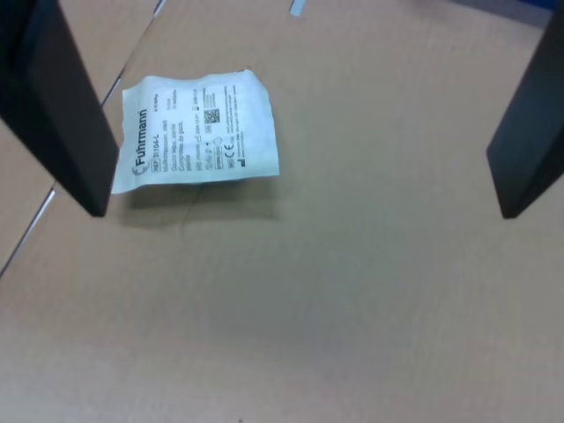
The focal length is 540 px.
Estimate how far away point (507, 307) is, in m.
0.290
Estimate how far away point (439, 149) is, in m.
0.328
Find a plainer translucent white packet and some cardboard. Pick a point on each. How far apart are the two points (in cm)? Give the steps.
Plainer translucent white packet: pixel (204, 129), depth ≈ 28.4 cm
Cardboard: pixel (357, 286), depth ≈ 28.7 cm
Offset across the image ≈ 11.5 cm
Depth offset = 28.7 − 28.4 = 0.3 cm
Distance = √(offset across the image² + depth offset²) = √(11.5² + 0.3²) = 11.5 cm
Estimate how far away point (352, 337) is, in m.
0.275
